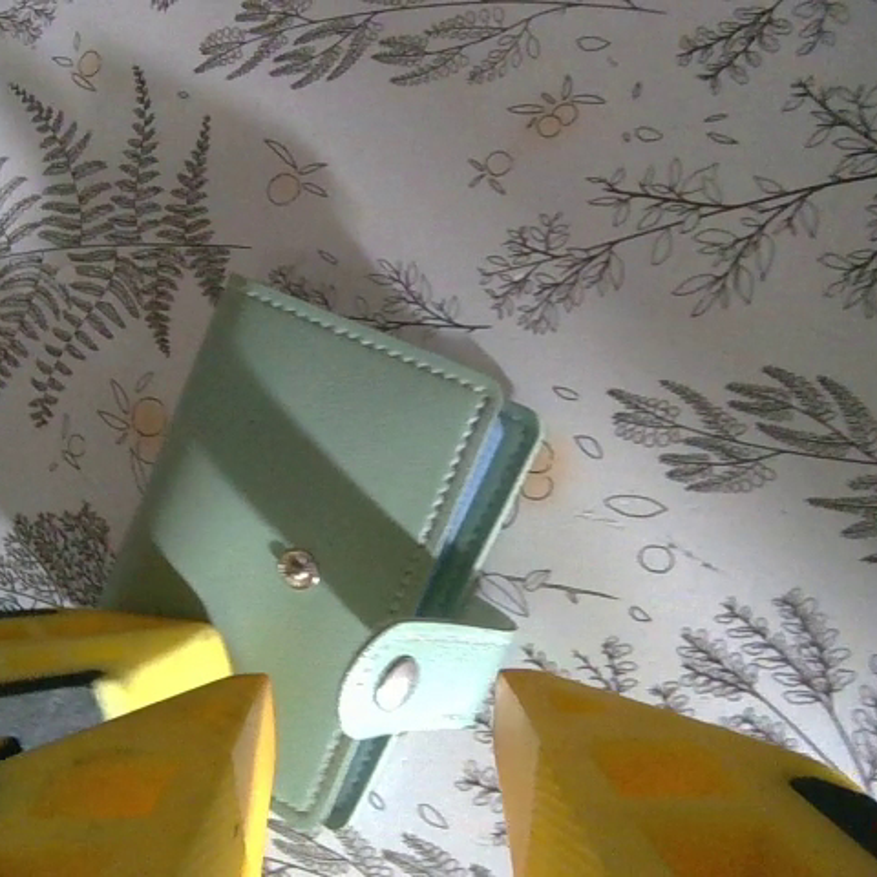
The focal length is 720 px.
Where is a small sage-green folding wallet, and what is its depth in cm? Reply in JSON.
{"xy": [340, 466], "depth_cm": 14.5}
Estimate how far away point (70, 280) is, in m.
0.19
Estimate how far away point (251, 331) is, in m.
0.16
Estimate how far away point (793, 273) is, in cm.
13.6
